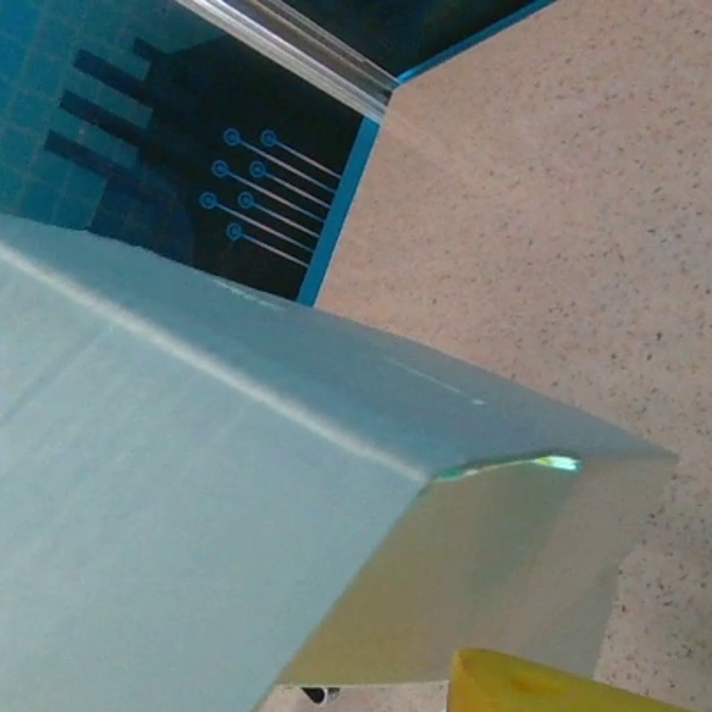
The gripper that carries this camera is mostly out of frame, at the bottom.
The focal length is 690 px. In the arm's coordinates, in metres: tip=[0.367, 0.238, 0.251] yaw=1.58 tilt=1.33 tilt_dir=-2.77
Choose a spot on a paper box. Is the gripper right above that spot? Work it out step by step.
Paper box: pixel (171, 491)
Where the gripper would land: right of the picture
Error right in the picture: about 0.025 m, after correcting for the viewing angle (in raw pixels, the point is left of the landing spot)
Error up in the picture: about 0.005 m
Picture right, in the arm's axes = (cos(yaw), sin(yaw)) = (cos(1.58), sin(1.58)) = (-0.009, 1.000)
Picture up, in the arm's axes = (-sin(yaw), cos(yaw)) = (-1.000, -0.009)
Move = error right * picture right + error up * picture up = 0.025 * (-0.009, 1.000) + 0.005 * (-1.000, -0.009) = (-0.005, 0.025) m
Goal = tip + move = (0.367, 0.238) + (-0.005, 0.025) = (0.362, 0.263) m
Length of the move = sqrt((-0.005)^2 + 0.025^2) = 0.025 m
Lined up (within 0.02 m)? 0.025 >= 0.02, so no
